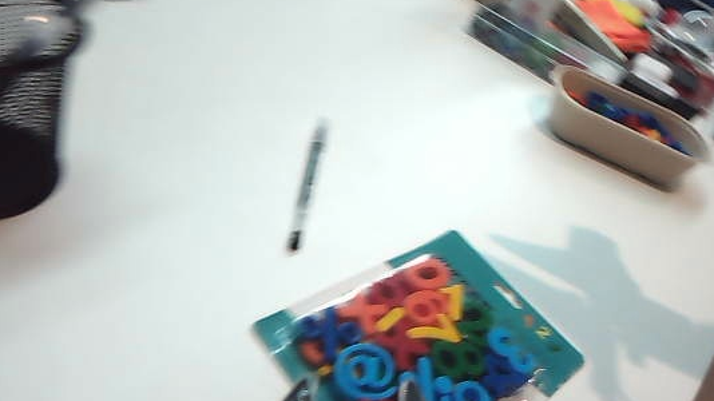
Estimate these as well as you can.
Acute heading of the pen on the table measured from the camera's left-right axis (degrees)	85
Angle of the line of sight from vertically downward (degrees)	52
